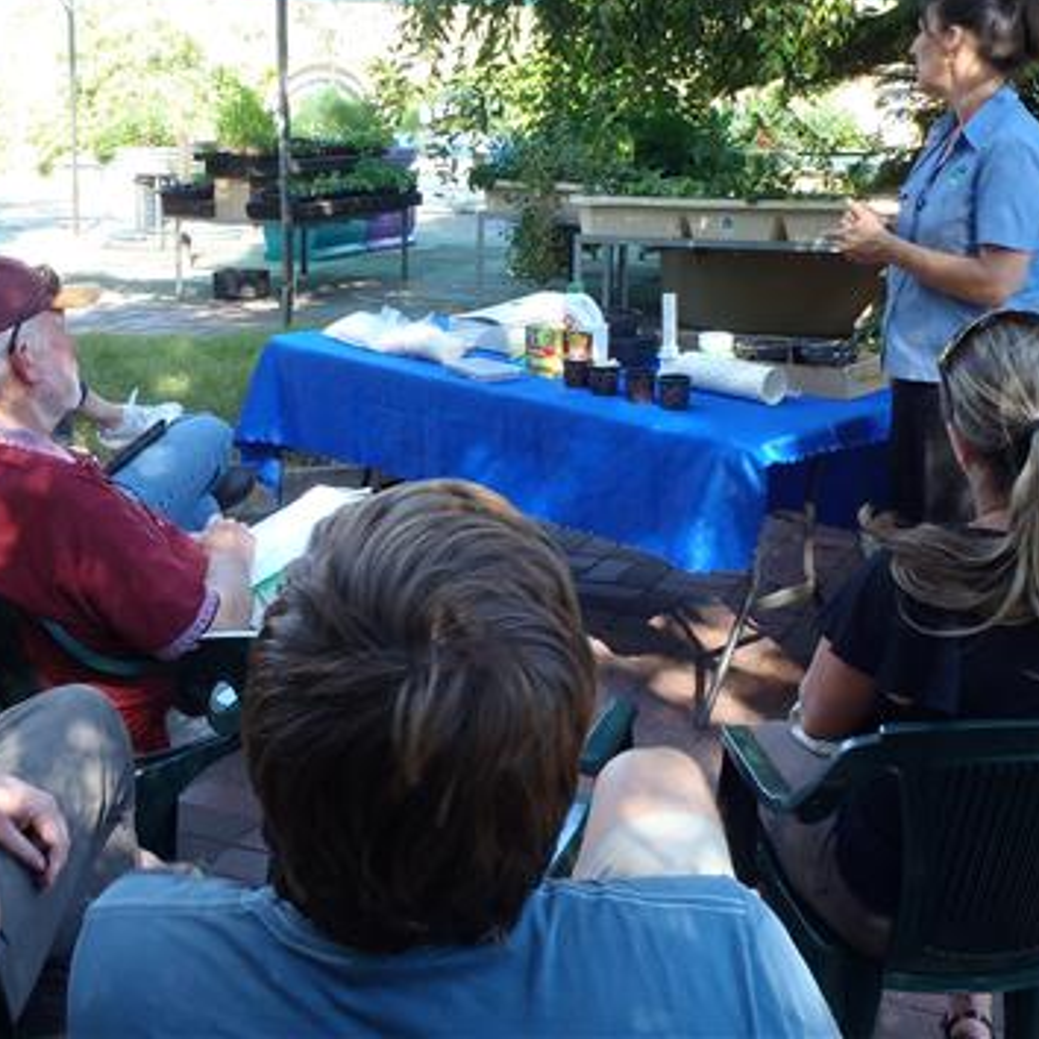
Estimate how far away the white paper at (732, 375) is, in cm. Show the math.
Endpoints: (661, 362), (788, 388)
True size ≈ 33.7 cm
Size in pixels = √((788 - 661)² + (388 - 362)²) = 130 px
Focal length ≈ 1520 px
Distance = focal length × true size / size in pixels = 1520 × 33.7 / 130 = 394.0 cm
